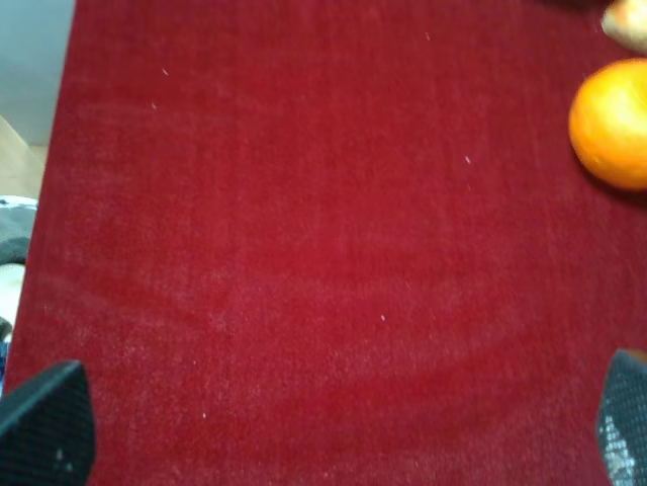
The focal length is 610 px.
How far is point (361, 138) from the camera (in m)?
0.403
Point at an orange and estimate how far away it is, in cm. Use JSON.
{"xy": [615, 124], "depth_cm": 35.7}
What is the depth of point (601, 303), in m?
0.368
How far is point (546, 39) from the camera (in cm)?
42.9
